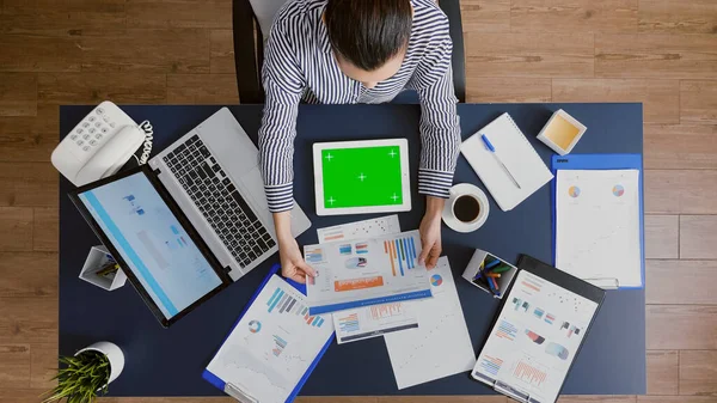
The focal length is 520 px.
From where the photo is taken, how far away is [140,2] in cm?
202

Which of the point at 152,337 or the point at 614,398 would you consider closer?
the point at 152,337

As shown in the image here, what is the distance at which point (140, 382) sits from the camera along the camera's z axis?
126 centimetres

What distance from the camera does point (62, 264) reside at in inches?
49.7

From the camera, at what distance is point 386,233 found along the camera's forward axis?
4.17 feet

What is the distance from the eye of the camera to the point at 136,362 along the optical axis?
126 cm

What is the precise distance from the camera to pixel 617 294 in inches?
49.9

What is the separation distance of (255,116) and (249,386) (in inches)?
25.8

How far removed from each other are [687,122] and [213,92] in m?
1.85

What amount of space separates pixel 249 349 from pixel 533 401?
0.69 metres

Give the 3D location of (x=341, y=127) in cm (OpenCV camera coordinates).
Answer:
(-4, -18, 129)

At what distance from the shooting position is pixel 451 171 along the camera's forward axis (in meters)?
1.22

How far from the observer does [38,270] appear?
1977mm

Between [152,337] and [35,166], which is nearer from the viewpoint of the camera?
[152,337]

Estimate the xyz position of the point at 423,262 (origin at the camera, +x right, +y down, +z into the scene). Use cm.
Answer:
(16, 15, 126)

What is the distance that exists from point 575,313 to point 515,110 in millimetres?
517

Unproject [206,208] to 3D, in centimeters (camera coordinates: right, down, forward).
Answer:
(-37, 2, 126)

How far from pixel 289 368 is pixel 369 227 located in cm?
39

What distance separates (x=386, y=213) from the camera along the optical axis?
127 centimetres

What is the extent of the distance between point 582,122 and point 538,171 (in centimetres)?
17

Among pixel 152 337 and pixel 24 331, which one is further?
pixel 24 331
